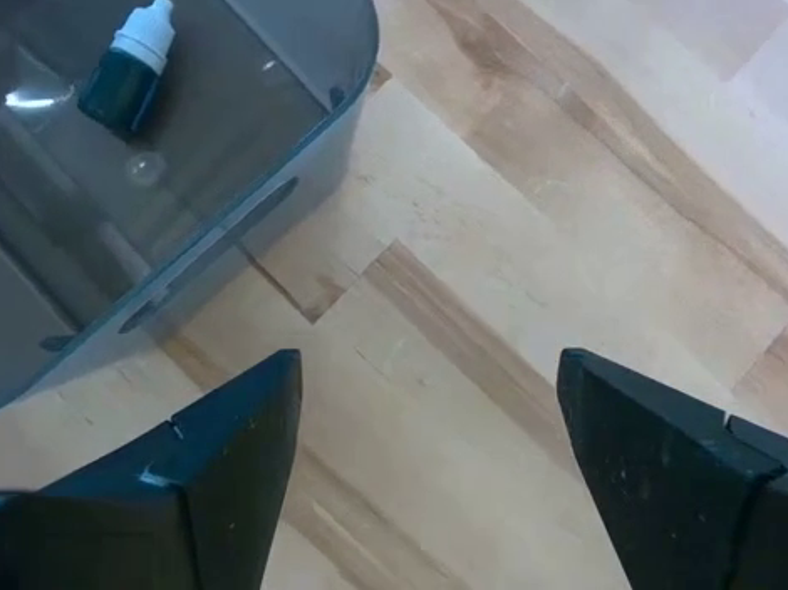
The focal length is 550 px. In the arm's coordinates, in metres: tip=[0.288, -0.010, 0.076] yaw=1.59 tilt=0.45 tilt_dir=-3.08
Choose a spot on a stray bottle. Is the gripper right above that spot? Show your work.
Stray bottle: at (123, 81)
Going straight down, the gripper lands at: (427, 363)
Offset right in the image: about -0.103 m
Offset up in the image: about 0.096 m
Image right, in the arm's axes = (cos(yaw), sin(yaw)) = (cos(1.59), sin(1.59)) = (-0.019, 1.000)
Image up, in the arm's axes = (-sin(yaw), cos(yaw)) = (-1.000, -0.019)
Move = offset right * image right + offset up * image up = -0.103 * (-0.019, 1.000) + 0.096 * (-1.000, -0.019) = (-0.094, -0.105) m
Goal = tip + move = (0.288, -0.010) + (-0.094, -0.105) = (0.194, -0.115) m
Distance to move = sqrt((-0.094)^2 + (-0.105)^2) = 0.141 m
Lined up (within 0.02 m)? 0.141 >= 0.02, so no
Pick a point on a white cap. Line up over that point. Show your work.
White cap: at (146, 34)
Going straight down, the gripper lands at: (427, 363)
Offset right in the image: about -0.097 m
Offset up in the image: about 0.113 m
Image right, in the arm's axes = (cos(yaw), sin(yaw)) = (cos(1.59), sin(1.59)) = (-0.019, 1.000)
Image up, in the arm's axes = (-sin(yaw), cos(yaw)) = (-1.000, -0.019)
Move = offset right * image right + offset up * image up = -0.097 * (-0.019, 1.000) + 0.113 * (-1.000, -0.019) = (-0.111, -0.099) m
Goal = tip + move = (0.288, -0.010) + (-0.111, -0.099) = (0.177, -0.109) m
Distance to move = sqrt((-0.111)^2 + (-0.099)^2) = 0.149 m
Lined up before moving (within 0.02 m)? 0.149 >= 0.02, so no
